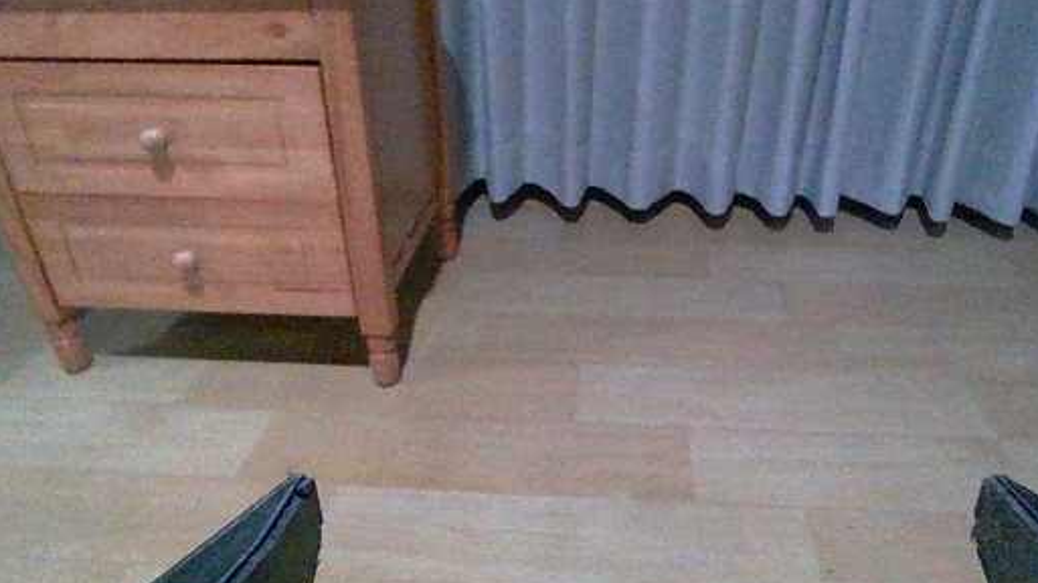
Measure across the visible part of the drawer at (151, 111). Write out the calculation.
Physical span ≈ 14.3 cm
Edges: (150, 195), (152, 63)
Apparent span = sqrt((152 - 150)^2 + (195 - 63)^2) = 132 px
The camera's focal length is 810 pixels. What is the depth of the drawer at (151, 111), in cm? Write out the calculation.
Depth = focal length * physical span / apparent span = 810 * 14.3 / 132 = 87.8 cm
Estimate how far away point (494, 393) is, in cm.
102.7
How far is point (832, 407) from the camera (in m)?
1.016
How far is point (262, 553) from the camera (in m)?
0.085
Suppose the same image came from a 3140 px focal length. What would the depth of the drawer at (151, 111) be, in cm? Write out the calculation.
Depth = focal length * physical span / apparent span = 3140 * 14.3 / 132 = 340.2 cm
